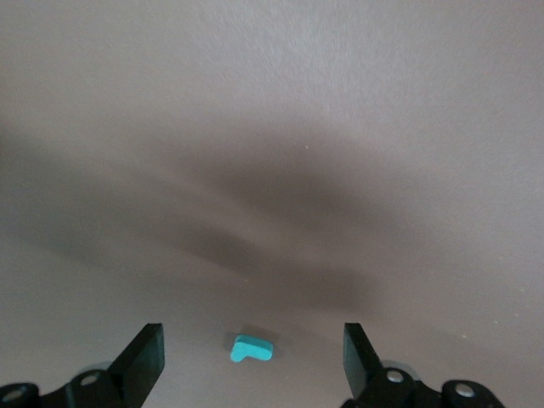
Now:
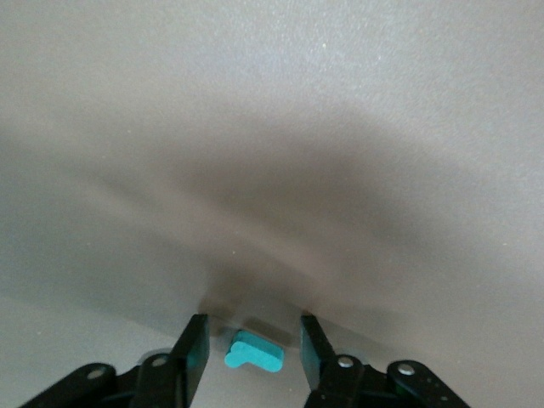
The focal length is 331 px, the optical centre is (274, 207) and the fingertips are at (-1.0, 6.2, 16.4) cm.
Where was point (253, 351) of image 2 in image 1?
[250, 347]
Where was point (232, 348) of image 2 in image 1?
[234, 347]
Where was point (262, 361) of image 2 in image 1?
[257, 354]
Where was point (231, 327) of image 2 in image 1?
[232, 331]
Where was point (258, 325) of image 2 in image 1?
[252, 328]
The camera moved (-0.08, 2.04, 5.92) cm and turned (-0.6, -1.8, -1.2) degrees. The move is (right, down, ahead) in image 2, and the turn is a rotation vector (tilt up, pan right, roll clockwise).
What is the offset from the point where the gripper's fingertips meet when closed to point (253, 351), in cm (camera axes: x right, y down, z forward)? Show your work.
Same point in image 1: (250, 347)
Lens distortion: small
With the camera's turn undone = (250, 347) rotated by (0.6, 1.8, 1.2) degrees = (258, 342)
Parallax in y = 342 - 351 = -9 px, too small to triangulate
Depth by eye: about 15.2 cm
Right of the camera = (x - centre x) * depth / focal length = (253 - 274) * 15.2 / 331 = -1.0 cm
Down from the camera = (y - centre y) * depth / focal length = (351 - 207) * 15.2 / 331 = 6.6 cm
Offset = (right, down, depth) - fingertips = (-1.0, 6.6, 15.2) - (-1.0, 6.2, 16.4) = (0.0, 0.4, -1.2) cm
Between the fingers? yes
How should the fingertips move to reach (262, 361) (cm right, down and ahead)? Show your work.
Same point in image 1: (257, 354)
Lens distortion: small, but the shift is too small to rely on once the turn is undone
Depth by eye: about 15.3 cm
Right of the camera = (x - centre x) * depth / focal length = (262 - 274) * 15.3 / 331 = -0.6 cm
Down from the camera = (y - centre y) * depth / focal length = (361 - 207) * 15.3 / 331 = 7.1 cm
Offset = (right, down, depth) - fingertips = (-0.6, 7.1, 15.3) - (-1.0, 6.2, 16.4) = (0.4, 0.9, -1.1) cm
Between the fingers? yes
